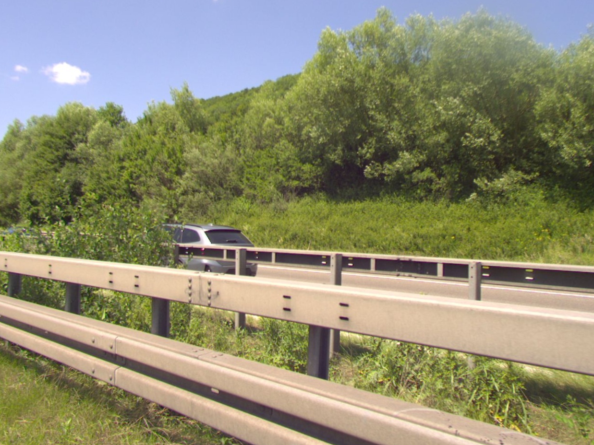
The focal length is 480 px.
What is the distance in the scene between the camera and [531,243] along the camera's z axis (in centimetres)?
2111

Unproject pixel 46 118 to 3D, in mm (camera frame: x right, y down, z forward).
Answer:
(-35168, -14189, 65196)

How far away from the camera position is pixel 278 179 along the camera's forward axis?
32.8 metres

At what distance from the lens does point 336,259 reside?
4697 millimetres

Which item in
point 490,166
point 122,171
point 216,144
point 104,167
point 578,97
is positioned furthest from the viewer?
point 104,167

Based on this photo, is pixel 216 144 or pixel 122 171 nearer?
pixel 216 144

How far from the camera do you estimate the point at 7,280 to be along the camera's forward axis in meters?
5.79

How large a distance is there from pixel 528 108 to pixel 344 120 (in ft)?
30.7

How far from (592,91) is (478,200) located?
22.5ft

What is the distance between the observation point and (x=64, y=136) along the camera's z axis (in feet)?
170

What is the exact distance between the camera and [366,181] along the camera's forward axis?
3164 centimetres

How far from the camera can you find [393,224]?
26.2m

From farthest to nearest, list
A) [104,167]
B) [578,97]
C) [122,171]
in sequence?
1. [104,167]
2. [122,171]
3. [578,97]

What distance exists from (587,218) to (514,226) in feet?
9.70

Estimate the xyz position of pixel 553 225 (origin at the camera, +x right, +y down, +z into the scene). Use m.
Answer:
(11.22, 0.10, 21.69)

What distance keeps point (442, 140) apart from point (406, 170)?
9.63ft

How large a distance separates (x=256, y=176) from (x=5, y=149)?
53456mm

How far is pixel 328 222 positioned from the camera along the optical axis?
2856 centimetres

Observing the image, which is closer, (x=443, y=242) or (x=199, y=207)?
(x=443, y=242)

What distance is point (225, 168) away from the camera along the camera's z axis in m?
35.8

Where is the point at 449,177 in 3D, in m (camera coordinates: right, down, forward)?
(7.80, -2.28, 25.02)

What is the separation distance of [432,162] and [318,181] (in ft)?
25.0

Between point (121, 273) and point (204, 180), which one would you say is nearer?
point (121, 273)
